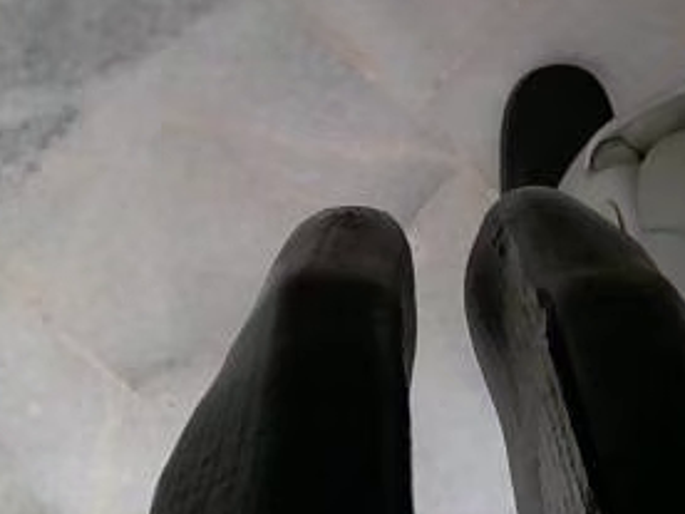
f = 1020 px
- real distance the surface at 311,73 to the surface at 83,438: 0.282 m
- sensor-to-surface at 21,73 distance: 0.647 m
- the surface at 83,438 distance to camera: 0.681 m
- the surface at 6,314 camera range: 0.673 m
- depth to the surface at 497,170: 0.623 m
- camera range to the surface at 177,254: 0.654 m
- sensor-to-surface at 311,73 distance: 0.627 m
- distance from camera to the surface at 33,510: 0.692 m
